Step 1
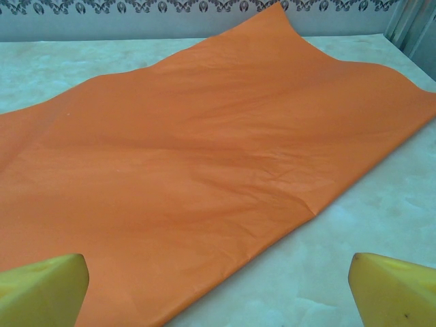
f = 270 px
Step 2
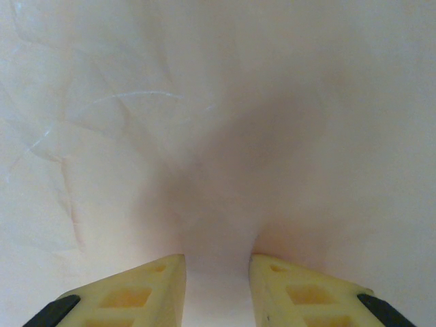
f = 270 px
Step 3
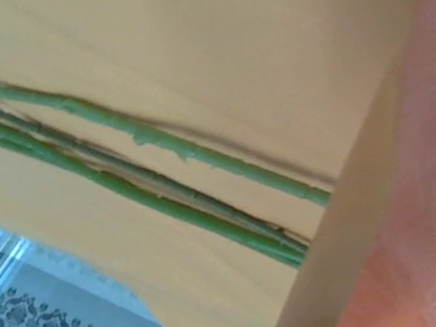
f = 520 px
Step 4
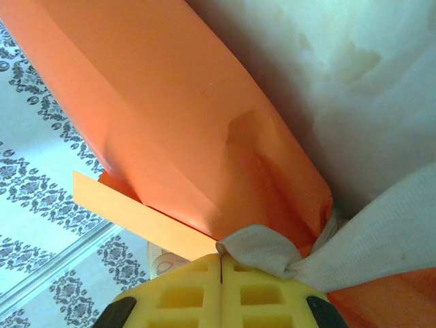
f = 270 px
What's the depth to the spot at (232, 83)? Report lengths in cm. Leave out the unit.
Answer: 8.4
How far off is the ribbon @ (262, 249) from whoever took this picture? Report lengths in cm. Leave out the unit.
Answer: 7.5
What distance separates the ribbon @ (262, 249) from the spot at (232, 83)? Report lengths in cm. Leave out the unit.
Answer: 5.1
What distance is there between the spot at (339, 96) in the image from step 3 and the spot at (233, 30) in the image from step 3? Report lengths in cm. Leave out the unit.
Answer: 3.0
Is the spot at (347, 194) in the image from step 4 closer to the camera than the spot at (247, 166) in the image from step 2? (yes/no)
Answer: no
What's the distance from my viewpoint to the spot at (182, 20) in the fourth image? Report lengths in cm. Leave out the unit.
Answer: 8.5
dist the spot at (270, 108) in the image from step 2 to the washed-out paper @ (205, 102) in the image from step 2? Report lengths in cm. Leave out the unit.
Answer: 1.8
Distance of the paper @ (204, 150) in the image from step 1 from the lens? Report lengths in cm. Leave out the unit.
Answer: 24.8
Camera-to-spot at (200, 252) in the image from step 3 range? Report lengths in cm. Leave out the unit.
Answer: 29.9
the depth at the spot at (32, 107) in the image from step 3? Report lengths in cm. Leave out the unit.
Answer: 22.1
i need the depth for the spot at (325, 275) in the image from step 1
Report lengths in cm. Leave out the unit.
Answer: 17.2
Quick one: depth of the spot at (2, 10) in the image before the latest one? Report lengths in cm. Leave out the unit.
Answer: 16.4
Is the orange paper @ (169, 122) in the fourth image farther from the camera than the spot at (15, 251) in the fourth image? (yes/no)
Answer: no
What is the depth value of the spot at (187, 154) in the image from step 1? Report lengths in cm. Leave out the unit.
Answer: 24.4
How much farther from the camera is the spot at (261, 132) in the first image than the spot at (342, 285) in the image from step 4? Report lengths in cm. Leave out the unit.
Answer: 20.0
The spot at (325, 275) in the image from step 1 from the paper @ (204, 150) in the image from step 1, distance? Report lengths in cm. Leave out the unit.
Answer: 14.0
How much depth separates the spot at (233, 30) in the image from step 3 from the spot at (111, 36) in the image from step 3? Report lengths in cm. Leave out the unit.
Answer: 2.7
